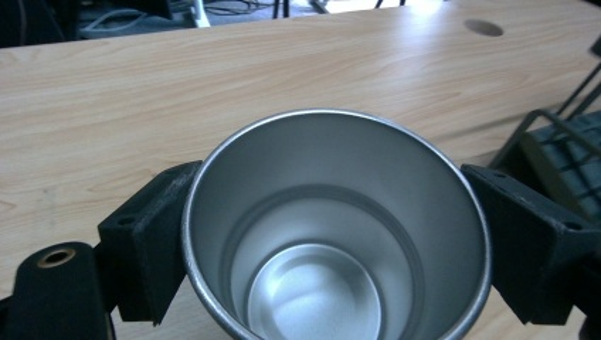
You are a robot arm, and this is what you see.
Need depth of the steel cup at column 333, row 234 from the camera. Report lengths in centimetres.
Approx. 12.1 centimetres.
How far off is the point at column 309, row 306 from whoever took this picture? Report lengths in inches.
Approx. 4.4 inches.
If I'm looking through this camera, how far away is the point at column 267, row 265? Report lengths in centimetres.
Approx. 12.1 centimetres.
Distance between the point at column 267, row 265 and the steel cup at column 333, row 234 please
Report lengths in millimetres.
Approx. 29 millimetres.
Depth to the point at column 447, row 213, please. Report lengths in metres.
Approx. 0.084 metres.
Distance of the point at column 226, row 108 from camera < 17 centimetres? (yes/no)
No.
